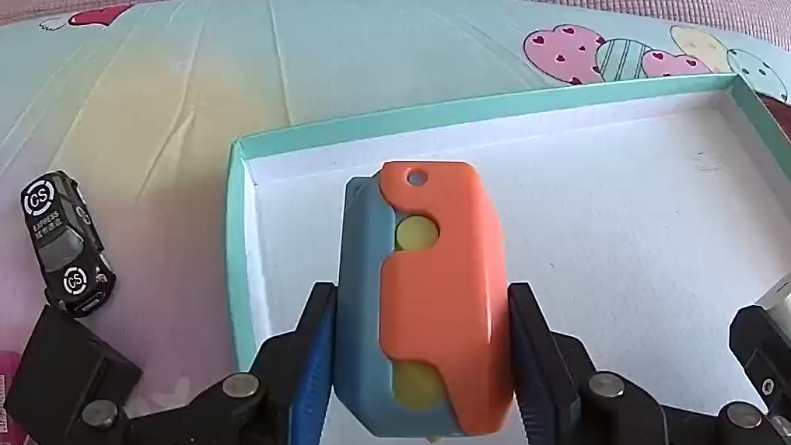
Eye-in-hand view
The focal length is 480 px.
the orange-and-blue toy width estimate = 3.9 centimeters
the orange-and-blue toy-the black toy car closer to camera = The orange-and-blue toy
